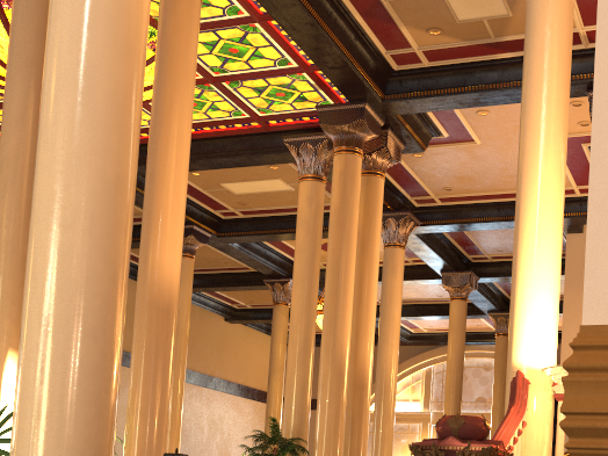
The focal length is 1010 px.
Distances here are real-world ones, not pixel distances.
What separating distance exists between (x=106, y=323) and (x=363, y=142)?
31.0ft

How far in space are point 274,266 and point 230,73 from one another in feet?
28.5

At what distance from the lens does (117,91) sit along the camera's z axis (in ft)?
12.2

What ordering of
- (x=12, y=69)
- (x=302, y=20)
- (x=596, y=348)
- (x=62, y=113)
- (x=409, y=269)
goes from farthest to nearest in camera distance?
(x=409, y=269)
(x=302, y=20)
(x=12, y=69)
(x=62, y=113)
(x=596, y=348)

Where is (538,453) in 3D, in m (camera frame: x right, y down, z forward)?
(1.66, 1.54, 6.82)

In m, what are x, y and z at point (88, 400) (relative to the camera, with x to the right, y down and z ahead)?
(-0.72, 0.58, 3.42)

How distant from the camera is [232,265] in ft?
73.3

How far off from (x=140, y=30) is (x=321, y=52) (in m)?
7.66

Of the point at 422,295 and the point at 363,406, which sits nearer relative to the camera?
the point at 363,406

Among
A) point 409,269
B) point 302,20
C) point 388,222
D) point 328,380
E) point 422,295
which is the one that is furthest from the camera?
point 422,295

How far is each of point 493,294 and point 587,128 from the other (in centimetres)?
975

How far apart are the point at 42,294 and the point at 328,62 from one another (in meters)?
8.41

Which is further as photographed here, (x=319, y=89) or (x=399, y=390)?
(x=399, y=390)

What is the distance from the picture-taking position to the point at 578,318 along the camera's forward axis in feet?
55.1

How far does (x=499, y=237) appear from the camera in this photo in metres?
18.9

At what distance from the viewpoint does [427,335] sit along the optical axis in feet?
94.3

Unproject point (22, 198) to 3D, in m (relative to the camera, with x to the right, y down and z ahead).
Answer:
(-2.20, -0.20, 8.22)

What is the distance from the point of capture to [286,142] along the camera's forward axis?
1380 centimetres

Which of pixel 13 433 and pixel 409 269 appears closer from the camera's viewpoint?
pixel 13 433

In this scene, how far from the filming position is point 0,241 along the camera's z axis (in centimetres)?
812

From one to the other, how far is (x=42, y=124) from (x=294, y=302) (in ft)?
31.8

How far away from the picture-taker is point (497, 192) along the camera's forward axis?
16363 millimetres

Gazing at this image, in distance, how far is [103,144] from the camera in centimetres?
364
